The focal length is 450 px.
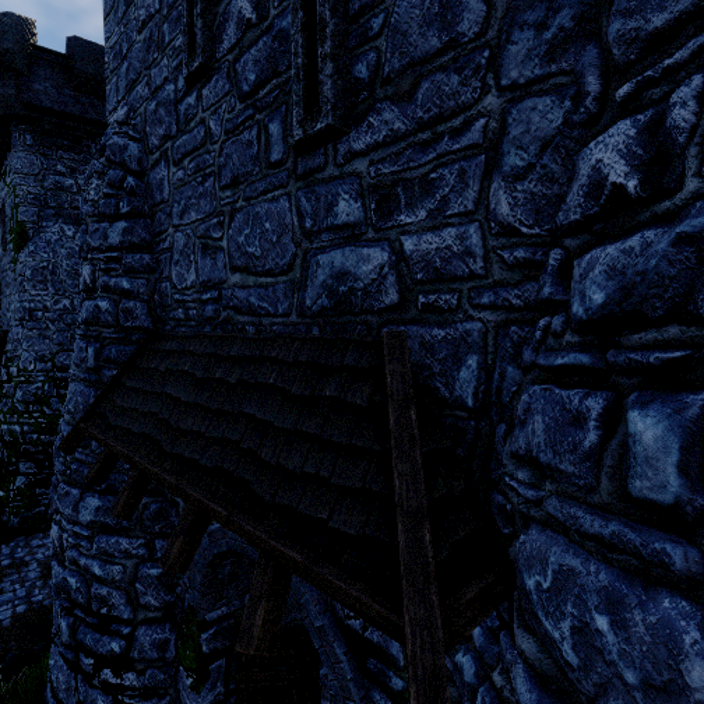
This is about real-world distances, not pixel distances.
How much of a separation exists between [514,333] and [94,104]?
19352 millimetres

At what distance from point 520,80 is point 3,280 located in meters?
22.3

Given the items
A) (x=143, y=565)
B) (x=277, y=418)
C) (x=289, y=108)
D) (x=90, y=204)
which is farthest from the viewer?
(x=90, y=204)

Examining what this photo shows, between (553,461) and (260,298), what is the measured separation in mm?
3183

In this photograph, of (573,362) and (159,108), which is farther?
(159,108)

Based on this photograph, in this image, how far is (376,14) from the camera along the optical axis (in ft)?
10.5

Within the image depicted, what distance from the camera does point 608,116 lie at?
218 centimetres

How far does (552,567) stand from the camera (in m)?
2.08

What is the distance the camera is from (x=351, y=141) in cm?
347

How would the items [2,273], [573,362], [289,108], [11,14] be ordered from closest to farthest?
[573,362] → [289,108] → [11,14] → [2,273]

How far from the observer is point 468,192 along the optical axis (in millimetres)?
2800

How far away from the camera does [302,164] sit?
154 inches

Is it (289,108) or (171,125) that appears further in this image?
(171,125)

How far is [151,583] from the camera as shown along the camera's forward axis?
645 centimetres

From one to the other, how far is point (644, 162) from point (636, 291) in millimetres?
587

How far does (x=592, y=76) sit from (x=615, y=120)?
29 centimetres

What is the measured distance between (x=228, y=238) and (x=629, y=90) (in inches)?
153

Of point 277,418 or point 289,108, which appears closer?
point 277,418

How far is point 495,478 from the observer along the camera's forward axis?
2755mm

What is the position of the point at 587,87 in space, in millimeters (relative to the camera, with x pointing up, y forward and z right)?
(1339, 2256, 1183)

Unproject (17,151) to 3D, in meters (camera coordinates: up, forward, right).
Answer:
(7.11, 14.83, -11.87)

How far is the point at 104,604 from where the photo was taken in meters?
6.46

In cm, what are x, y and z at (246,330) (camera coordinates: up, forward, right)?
(24, 474, -114)
